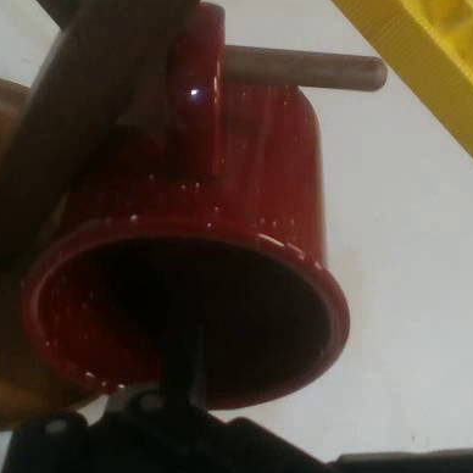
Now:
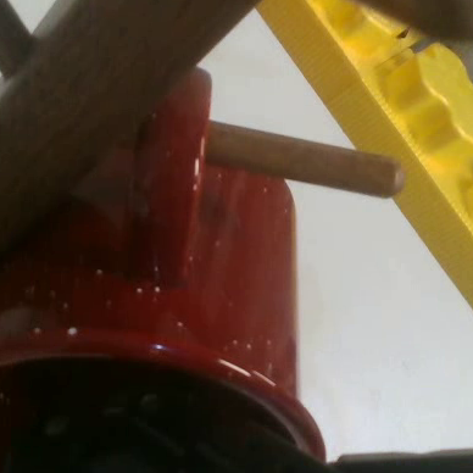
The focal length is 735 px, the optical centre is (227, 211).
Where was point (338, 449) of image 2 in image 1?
[392, 340]
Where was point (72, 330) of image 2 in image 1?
[134, 217]
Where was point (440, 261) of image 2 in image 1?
out of view
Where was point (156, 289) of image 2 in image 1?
[197, 184]
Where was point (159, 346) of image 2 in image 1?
[202, 224]
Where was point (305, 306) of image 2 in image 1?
[353, 219]
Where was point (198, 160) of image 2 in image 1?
[215, 77]
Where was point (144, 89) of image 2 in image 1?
[166, 23]
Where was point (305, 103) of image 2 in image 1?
[341, 34]
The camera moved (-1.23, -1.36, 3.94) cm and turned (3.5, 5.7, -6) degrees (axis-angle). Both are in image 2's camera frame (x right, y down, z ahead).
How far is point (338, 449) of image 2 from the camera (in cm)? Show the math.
Match in image 1: (392, 340)
Lens distortion: small
With the camera's turn undone = (392, 340) rotated by (-3.5, -5.7, 6) degrees = (302, 397)
Shift in y = 397 - 449 = -52 px
Pixels from centre = 397 - 211 = 186 px
Depth = (focal length * move down - pixels from centre * move ahead) / shift = (735 * (-1.36) - 186 * 3.94) / (-52) = (-999.6 - 732.84) / (-52) = -1732.44 / (-52) = 33.3 cm
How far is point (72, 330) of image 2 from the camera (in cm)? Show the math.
Match in image 1: (134, 217)
Lens distortion: small
With the camera's turn undone = (134, 217) rotated by (-3.5, -5.7, 6) degrees = (56, 249)
Shift in y = 249 - 330 = -81 px
Pixels from centre = 249 - 211 = 38 px
Depth = (focal length * move down - pixels from centre * move ahead) / shift = (735 * (-1.36) - 38 * 3.94) / (-81) = (-999.6 - 149.72) / (-81) = -1149.32 / (-81) = 14.2 cm
